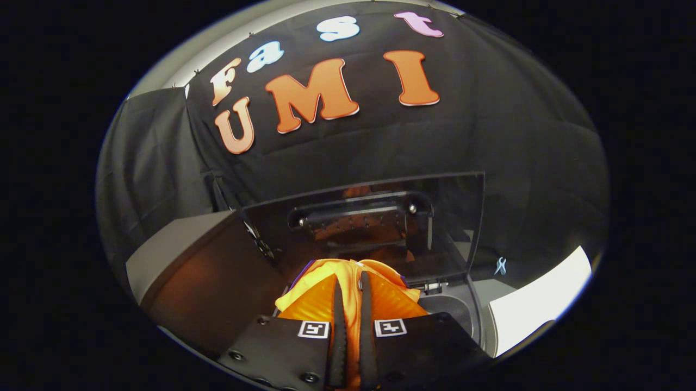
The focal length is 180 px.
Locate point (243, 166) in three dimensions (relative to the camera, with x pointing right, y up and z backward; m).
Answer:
(-0.615, 0.204, -0.836)

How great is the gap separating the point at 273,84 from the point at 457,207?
2.943ft

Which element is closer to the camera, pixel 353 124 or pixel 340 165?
pixel 353 124

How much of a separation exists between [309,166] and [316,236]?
0.555 meters

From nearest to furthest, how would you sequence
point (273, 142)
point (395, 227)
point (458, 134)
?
point (395, 227)
point (458, 134)
point (273, 142)

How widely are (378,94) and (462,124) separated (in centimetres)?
38.0

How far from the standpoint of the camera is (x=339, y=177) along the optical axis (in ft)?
2.560

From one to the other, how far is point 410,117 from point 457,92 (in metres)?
0.279

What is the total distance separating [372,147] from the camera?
0.693 metres

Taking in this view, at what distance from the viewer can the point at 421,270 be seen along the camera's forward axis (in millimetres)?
305

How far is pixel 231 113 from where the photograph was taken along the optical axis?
66.6cm

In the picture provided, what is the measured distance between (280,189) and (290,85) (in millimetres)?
608

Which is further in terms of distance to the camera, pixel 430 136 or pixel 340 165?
pixel 340 165

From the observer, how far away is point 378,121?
2.082 ft

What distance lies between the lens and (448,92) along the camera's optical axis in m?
0.509

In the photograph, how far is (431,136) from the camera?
0.623 meters

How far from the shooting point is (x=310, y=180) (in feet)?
2.650

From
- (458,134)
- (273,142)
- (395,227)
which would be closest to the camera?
(395,227)

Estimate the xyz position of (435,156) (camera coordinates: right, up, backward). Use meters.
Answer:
(0.348, 0.204, -0.658)

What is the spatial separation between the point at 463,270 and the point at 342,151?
65.7 centimetres

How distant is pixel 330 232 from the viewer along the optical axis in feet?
0.942

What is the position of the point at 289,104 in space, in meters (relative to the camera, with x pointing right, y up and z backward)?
(-0.282, 0.481, -0.635)

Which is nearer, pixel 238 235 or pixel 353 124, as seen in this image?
pixel 238 235
